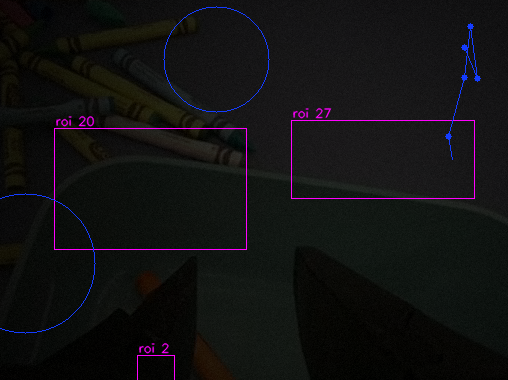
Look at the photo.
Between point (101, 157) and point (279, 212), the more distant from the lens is point (101, 157).
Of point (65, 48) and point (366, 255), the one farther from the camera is point (65, 48).
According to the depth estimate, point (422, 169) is 25cm from the camera.
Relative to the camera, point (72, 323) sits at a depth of 16cm.
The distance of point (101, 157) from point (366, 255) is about 12cm.
